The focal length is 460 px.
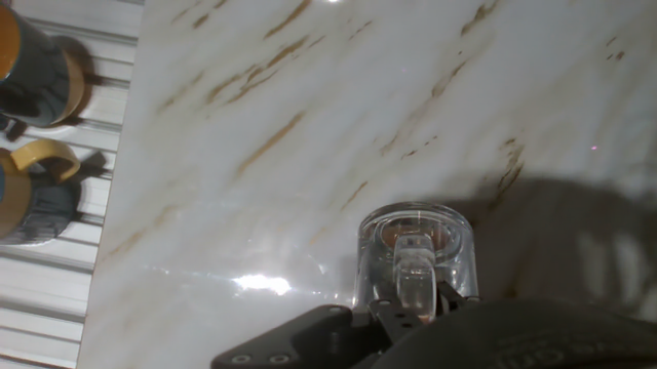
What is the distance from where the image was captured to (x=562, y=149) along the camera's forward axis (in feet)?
1.487

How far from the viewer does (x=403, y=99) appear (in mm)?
458

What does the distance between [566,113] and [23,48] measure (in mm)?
485

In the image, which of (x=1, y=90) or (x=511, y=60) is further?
(x=511, y=60)

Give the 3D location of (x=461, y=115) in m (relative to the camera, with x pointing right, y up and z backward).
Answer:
(0.124, 0.070, -0.456)

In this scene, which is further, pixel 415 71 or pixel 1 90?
pixel 415 71

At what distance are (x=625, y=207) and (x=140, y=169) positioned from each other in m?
0.467

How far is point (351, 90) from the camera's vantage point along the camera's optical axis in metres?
0.458

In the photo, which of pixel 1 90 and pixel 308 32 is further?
pixel 308 32

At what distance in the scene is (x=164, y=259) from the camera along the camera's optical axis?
436 millimetres

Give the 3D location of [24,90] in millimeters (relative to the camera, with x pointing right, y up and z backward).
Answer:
(-261, 81, -391)

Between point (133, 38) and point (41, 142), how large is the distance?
0.498ft

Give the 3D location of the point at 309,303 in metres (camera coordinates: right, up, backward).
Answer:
(-0.024, -0.109, -0.431)

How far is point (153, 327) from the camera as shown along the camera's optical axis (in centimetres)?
42.8

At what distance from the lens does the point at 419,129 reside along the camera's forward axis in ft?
1.489

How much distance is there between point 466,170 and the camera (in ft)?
1.475

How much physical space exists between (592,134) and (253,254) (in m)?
0.349

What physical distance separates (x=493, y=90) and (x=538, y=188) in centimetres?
10.5

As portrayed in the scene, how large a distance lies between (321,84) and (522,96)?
0.198 meters

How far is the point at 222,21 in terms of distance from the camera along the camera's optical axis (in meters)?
0.466

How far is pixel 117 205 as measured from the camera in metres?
0.443
